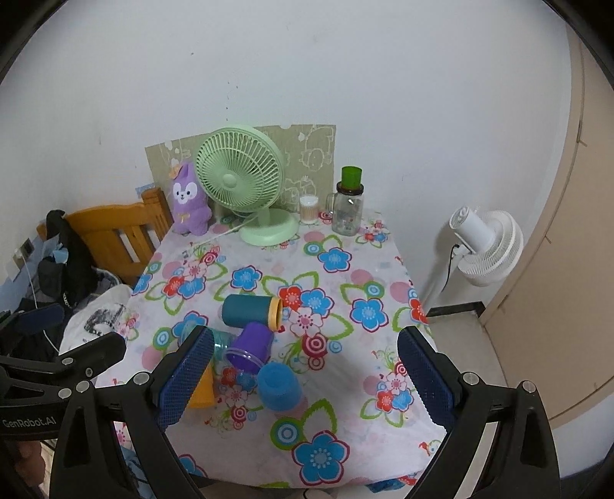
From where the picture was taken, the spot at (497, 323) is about 104.3 centimetres away.
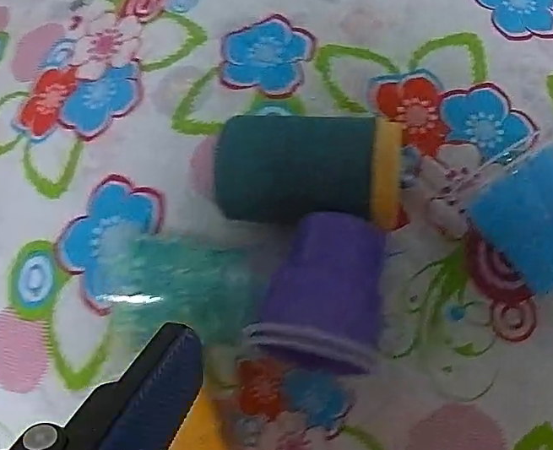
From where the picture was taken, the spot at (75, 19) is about 43.7 centimetres away.
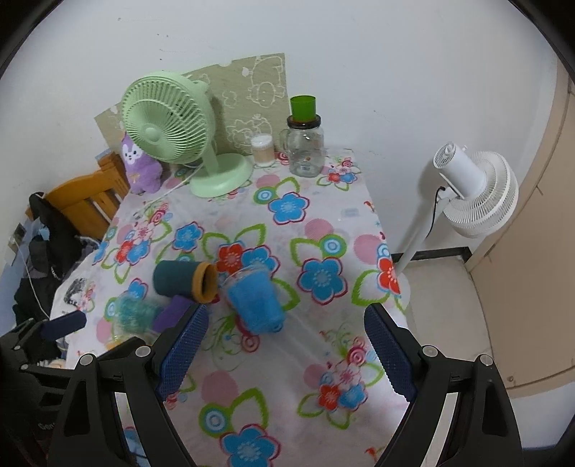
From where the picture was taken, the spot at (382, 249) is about 37.3 centimetres away.
